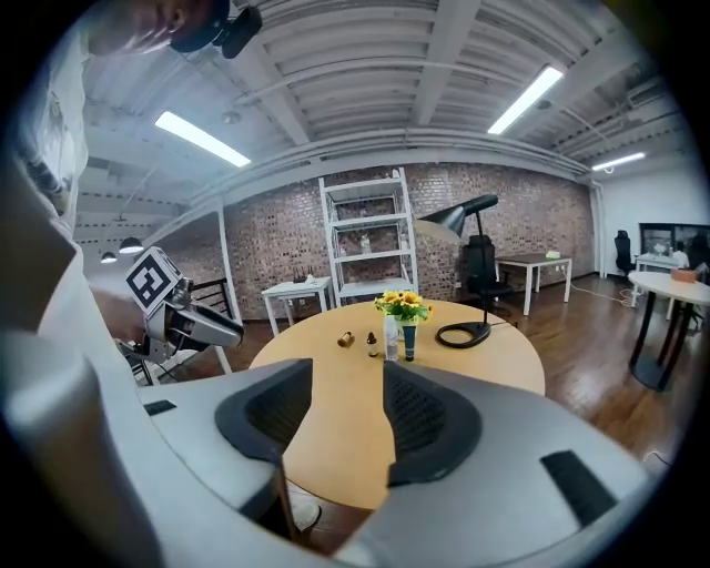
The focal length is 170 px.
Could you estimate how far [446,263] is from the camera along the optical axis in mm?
2421

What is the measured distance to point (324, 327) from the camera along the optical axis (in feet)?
2.553

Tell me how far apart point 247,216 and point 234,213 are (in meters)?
0.362

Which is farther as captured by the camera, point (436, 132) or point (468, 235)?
point (468, 235)

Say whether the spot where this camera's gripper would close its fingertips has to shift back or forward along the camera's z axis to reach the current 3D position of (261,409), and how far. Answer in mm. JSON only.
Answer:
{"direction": "back", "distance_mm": 57}

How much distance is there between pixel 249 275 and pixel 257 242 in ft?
2.165

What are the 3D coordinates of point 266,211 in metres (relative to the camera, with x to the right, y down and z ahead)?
(-1.483, -1.175, 2.640)

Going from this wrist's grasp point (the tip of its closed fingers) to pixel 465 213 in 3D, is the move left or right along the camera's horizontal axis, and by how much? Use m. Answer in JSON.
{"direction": "right", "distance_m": 0.356}

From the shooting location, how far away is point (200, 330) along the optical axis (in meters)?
0.182

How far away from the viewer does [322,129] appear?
201.2cm

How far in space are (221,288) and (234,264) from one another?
0.548 m

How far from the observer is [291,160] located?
6.912 feet

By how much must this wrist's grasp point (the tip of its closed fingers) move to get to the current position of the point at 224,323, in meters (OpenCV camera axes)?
(-0.227, 0.031, 0.153)

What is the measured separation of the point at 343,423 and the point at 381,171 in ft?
9.451

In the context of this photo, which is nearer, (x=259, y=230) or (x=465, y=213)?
(x=465, y=213)

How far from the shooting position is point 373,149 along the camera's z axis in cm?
225.3

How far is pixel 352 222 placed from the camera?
1.861 meters

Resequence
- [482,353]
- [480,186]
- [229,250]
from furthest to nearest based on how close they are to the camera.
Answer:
[229,250], [480,186], [482,353]

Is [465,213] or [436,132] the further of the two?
[436,132]

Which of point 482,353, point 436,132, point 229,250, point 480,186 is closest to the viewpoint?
point 482,353

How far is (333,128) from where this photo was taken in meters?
2.026

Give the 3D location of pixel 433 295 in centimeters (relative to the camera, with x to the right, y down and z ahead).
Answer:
(131.2, 28.0, 251.2)

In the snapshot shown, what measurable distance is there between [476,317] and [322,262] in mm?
2318

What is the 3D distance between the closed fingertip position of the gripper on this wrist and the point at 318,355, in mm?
508

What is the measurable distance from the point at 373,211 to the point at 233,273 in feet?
9.376

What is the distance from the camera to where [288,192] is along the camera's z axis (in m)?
2.547

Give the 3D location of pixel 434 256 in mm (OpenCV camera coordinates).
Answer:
(1290, -333, 2431)
